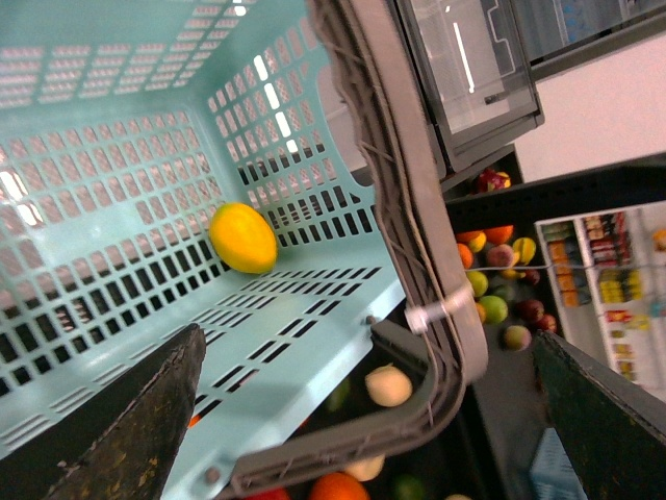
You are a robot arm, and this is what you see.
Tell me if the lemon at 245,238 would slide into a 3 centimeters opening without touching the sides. nope
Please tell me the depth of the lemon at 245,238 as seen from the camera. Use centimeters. ~39.1 centimeters
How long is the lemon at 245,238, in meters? ~0.080 meters
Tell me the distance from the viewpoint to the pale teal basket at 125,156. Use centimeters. ~36.7 centimeters
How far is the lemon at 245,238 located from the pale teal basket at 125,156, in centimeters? ~12.7 centimeters
